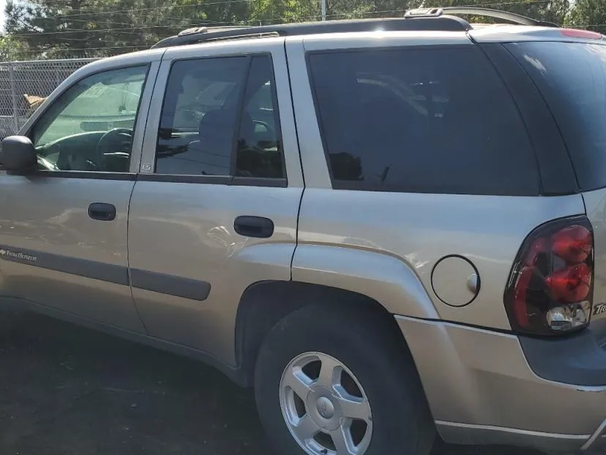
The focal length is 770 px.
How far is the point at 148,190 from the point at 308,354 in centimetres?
119

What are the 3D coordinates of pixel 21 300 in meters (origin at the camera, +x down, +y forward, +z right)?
(0.44, 4.66, -1.69)

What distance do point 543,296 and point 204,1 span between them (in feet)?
179

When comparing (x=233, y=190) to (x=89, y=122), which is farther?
(x=89, y=122)

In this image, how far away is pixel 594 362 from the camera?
253 cm

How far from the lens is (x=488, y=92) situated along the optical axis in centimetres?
272

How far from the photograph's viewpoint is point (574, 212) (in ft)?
8.25

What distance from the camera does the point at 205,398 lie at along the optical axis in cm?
429

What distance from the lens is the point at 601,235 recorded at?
2.58 metres

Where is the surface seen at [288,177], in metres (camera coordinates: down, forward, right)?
(-0.20, 3.18, -0.06)

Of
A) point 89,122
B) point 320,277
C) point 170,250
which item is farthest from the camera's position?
point 89,122

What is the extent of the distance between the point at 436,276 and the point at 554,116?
2.23ft

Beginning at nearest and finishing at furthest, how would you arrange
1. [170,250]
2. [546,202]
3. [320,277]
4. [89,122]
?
[546,202] < [320,277] < [170,250] < [89,122]

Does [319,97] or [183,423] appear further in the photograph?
[183,423]

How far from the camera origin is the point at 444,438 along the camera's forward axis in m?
2.82

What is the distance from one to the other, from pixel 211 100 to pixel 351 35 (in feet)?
2.58

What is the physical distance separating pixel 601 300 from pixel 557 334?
0.22 metres

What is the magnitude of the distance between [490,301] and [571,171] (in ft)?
1.69

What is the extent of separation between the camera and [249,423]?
3.95 meters

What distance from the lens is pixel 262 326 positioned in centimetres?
340

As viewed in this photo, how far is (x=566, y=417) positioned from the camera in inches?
99.4

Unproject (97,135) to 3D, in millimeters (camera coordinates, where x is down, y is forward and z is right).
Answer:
(-501, 4271, -1120)

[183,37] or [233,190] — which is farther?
[183,37]
